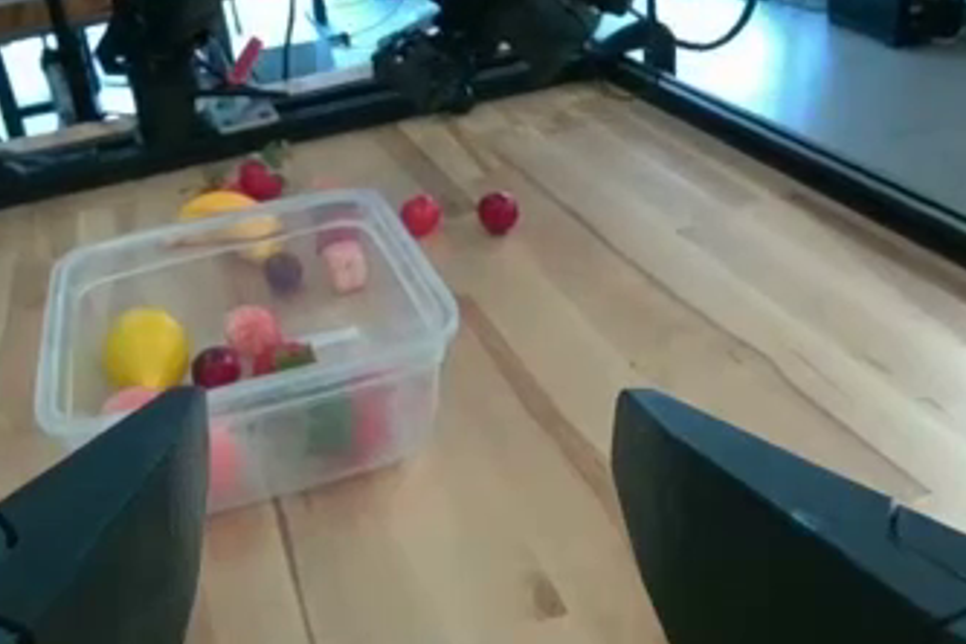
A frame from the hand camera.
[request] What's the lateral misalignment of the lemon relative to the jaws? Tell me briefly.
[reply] Close to 10.6cm to the left.
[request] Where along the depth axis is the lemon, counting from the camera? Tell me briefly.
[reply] The camera is 43.8cm from the lemon.
